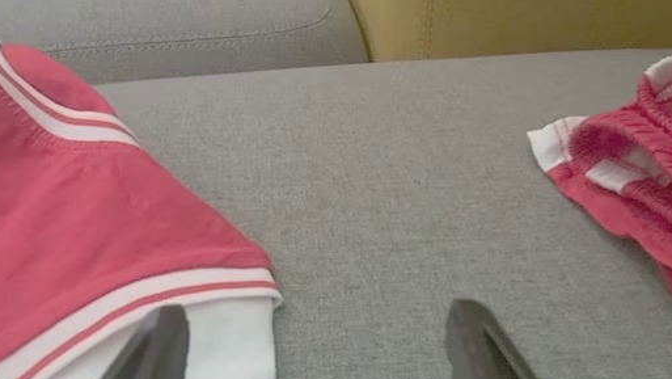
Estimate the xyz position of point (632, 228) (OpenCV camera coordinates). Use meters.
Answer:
(0.111, 0.015, 0.247)

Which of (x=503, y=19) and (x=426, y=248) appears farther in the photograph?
(x=503, y=19)

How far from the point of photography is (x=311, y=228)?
0.258m

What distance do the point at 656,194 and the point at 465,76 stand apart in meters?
0.164

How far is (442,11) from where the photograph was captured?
1.762ft

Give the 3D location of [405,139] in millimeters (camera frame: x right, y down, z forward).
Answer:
(33, -23, 319)

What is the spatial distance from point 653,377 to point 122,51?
0.491 m

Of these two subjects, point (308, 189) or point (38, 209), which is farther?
point (308, 189)

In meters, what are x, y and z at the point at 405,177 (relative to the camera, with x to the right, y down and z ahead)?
(0.031, -0.005, 0.290)

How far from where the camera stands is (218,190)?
0.280m

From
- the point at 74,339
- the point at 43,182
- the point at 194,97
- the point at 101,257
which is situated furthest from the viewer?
the point at 194,97

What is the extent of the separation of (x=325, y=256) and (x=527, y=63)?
0.768 ft

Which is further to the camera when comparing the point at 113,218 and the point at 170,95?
the point at 170,95

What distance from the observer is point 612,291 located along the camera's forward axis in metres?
0.231

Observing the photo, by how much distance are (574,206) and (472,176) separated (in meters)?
0.045

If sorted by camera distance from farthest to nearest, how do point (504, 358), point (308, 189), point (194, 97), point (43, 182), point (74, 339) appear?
point (194, 97)
point (308, 189)
point (43, 182)
point (74, 339)
point (504, 358)

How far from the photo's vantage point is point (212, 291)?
0.215 metres

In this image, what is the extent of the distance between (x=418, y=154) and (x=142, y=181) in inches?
5.08

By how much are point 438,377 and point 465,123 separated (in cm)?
16.8

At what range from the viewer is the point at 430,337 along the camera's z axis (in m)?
0.211

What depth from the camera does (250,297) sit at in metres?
0.220

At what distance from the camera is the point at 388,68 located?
0.410 m

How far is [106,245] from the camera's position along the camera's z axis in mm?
224
